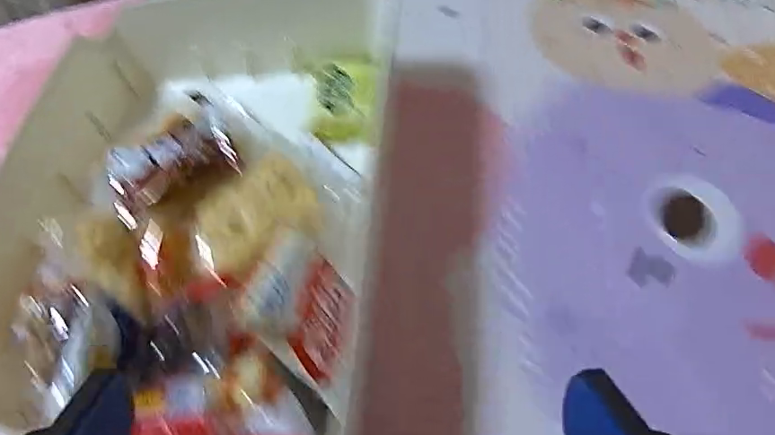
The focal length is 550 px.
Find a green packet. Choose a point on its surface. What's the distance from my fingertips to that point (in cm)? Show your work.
Where the fingertips would meet: at (354, 369), depth ~ 12.9 cm
Green packet: at (344, 103), depth ~ 38.2 cm
Ahead = object depth - fingertip depth = 38.2 - 12.9 = 25.3 cm
Right of the fingertips ~ -0.5 cm
Down from the fingertips ~ -11.7 cm
Distance = sqrt(ahead**2 + right**2 + down**2) = sqrt(25.3**2 + (-0.5)**2 + (-11.7)**2) = 27.9 cm
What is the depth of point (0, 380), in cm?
29.2
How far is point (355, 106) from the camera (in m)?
0.380
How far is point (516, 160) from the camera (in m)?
0.352
